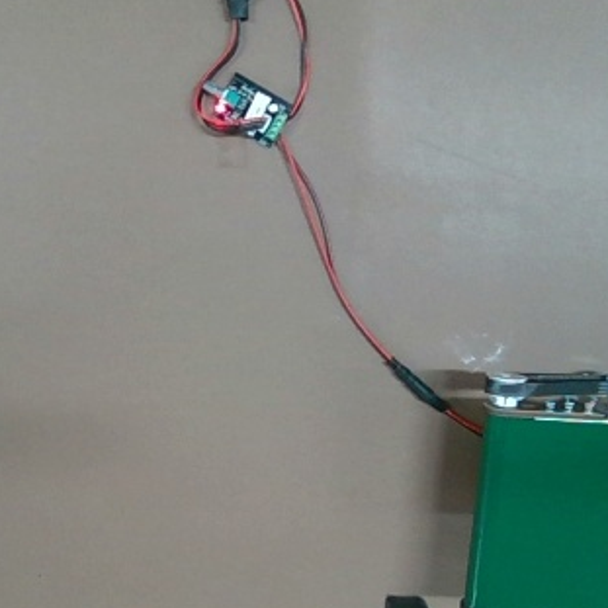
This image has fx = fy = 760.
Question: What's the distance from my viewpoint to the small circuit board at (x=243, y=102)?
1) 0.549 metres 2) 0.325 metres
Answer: 1) 0.549 metres

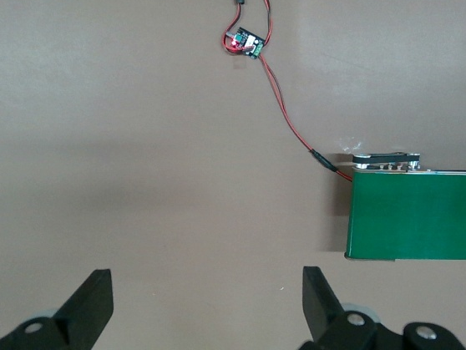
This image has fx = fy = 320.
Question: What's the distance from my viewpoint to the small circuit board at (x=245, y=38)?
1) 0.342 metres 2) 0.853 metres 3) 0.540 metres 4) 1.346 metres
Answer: 3) 0.540 metres

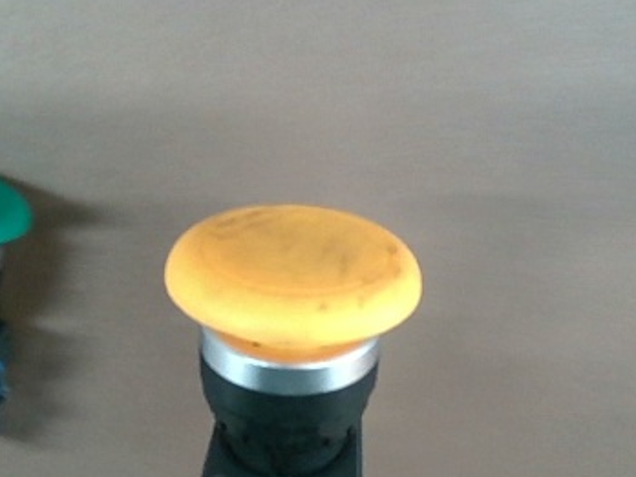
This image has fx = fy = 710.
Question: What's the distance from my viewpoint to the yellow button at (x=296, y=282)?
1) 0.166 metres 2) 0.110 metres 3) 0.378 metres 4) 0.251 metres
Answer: 2) 0.110 metres

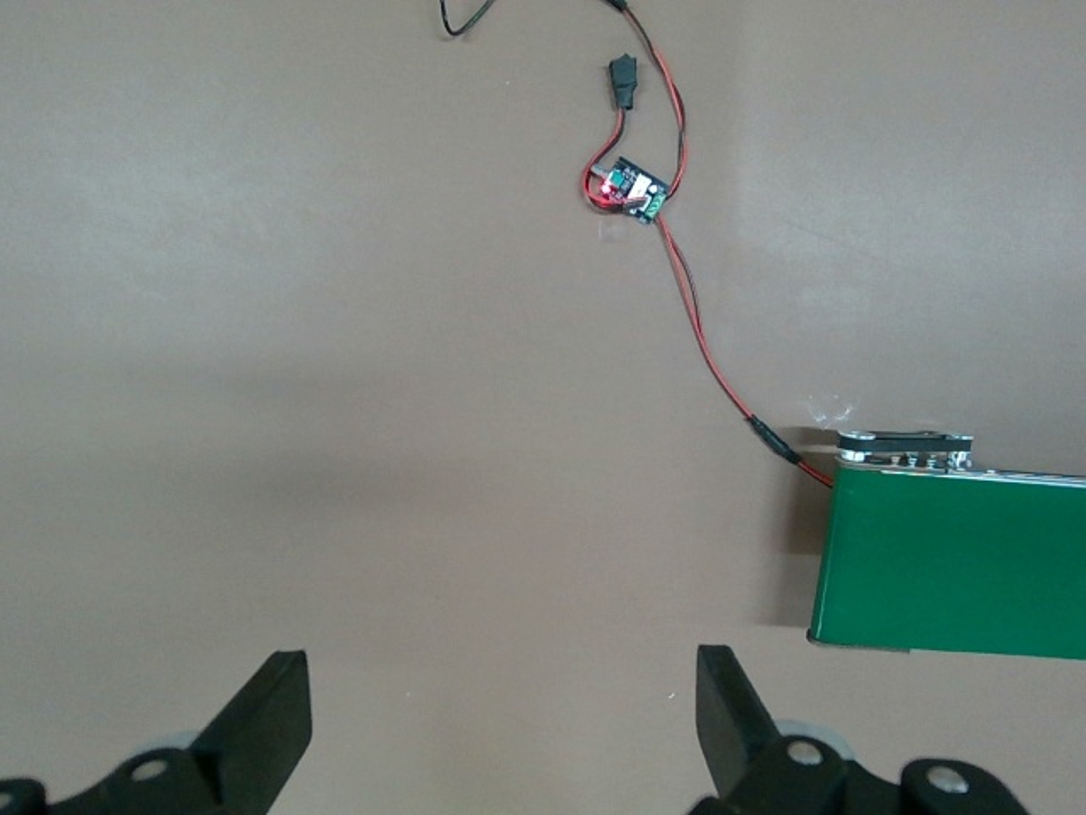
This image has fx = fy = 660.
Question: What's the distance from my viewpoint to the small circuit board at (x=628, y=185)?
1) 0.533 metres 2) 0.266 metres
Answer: 1) 0.533 metres

